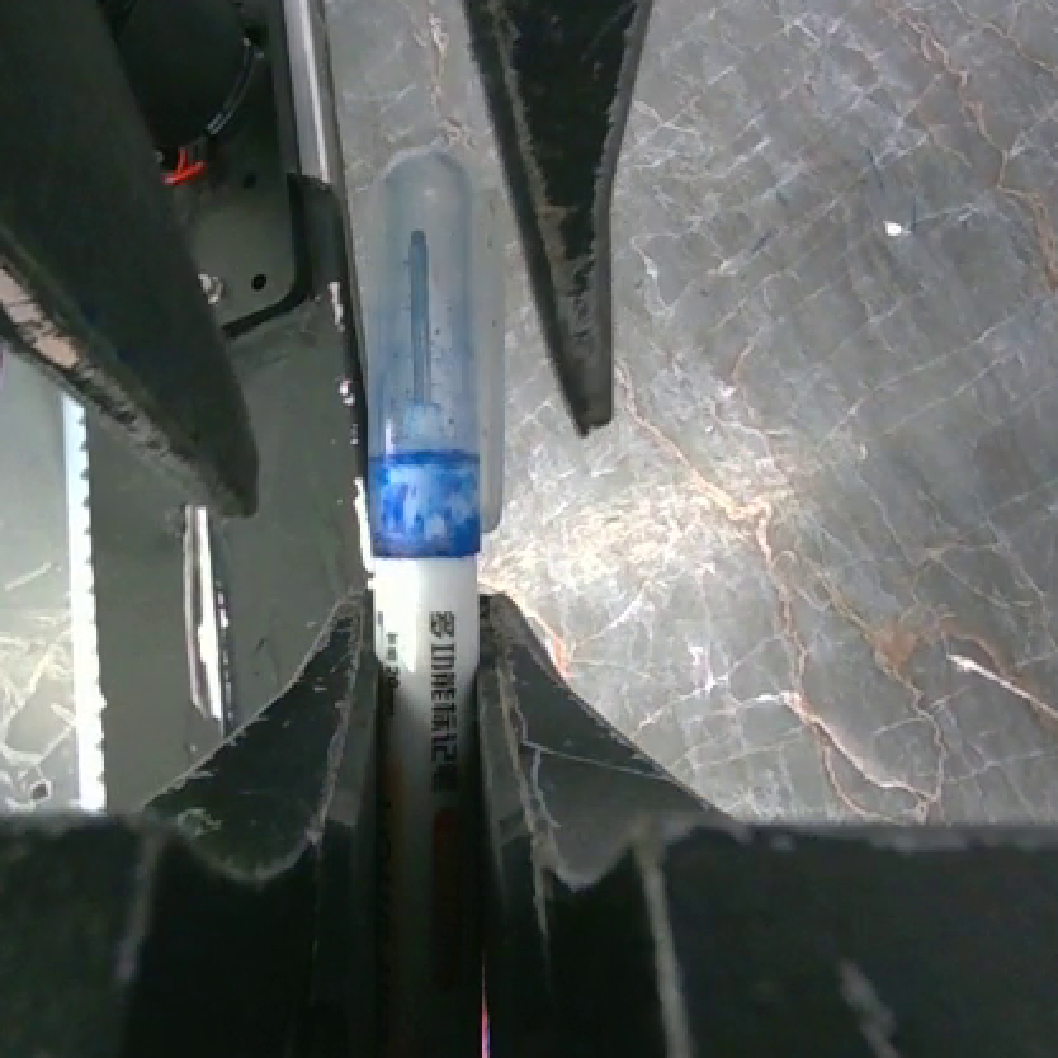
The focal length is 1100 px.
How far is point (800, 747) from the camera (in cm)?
26.8
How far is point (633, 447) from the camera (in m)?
0.304
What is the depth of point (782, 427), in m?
0.285
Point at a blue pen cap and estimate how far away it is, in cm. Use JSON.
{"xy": [417, 293], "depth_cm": 11.6}
